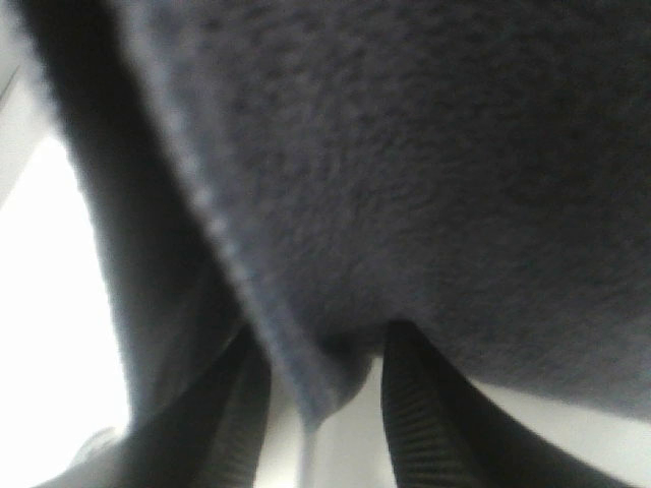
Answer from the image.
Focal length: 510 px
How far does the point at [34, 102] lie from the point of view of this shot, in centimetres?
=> Close to 26.8 centimetres.
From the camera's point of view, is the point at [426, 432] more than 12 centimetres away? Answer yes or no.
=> No
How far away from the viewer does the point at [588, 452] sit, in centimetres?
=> Roughly 12.5 centimetres.
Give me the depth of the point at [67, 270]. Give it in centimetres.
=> Approximately 19.8 centimetres.
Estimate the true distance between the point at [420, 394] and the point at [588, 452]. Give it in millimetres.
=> roughly 64 millimetres
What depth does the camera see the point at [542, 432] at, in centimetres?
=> Approximately 12.9 centimetres.
